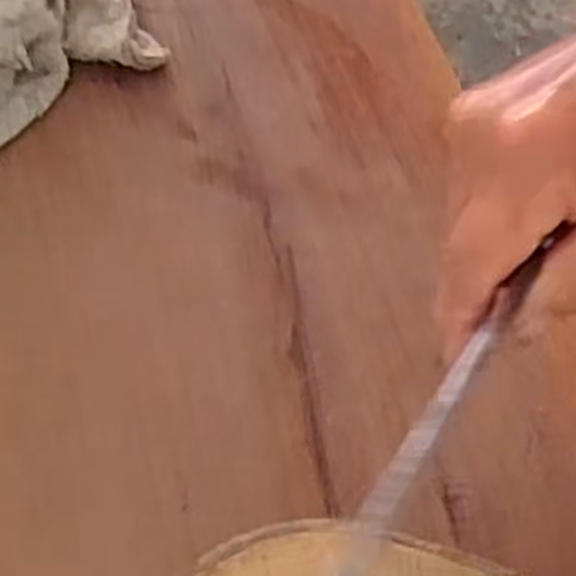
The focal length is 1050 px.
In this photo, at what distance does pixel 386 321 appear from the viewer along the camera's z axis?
1.786ft

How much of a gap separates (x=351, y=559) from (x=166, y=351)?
185 mm

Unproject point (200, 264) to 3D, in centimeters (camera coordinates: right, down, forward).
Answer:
(-4.6, -1.3, 56.4)

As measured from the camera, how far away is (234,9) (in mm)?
632

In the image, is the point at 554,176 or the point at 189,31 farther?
the point at 189,31

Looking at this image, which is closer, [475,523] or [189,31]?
[475,523]

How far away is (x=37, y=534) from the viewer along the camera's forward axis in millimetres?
508

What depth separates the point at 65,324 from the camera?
1.811 ft

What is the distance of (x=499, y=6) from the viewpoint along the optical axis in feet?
4.894

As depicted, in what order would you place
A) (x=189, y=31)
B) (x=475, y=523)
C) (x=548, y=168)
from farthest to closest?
(x=189, y=31) > (x=475, y=523) > (x=548, y=168)

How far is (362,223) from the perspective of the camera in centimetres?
57.1

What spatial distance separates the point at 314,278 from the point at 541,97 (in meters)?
0.278

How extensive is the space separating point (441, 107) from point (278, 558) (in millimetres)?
297

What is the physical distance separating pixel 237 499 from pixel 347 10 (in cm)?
29.7

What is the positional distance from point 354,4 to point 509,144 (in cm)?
36.8

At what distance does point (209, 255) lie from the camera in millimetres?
567

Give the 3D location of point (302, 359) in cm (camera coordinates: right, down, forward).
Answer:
(0.8, 3.7, 54.1)

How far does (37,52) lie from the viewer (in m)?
0.590

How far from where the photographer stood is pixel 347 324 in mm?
546

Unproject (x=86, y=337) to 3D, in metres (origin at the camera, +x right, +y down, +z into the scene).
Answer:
(-0.104, 0.026, 0.550)

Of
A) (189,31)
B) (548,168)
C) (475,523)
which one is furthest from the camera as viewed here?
(189,31)

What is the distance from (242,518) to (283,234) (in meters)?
0.154
